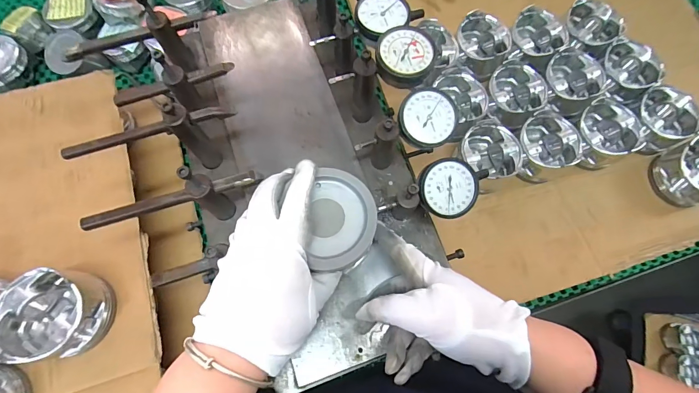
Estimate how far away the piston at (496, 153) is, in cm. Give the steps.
Endpoints: (469, 129), (517, 172)
Real span ~ 9.4 cm
Span in the image = sqrt((517 - 469)**2 + (172 - 129)**2) = 64 px
Focal length ~ 360 px
Depth = focal length * real span / span in the image = 360 * 9.4 / 64 = 52.9 cm
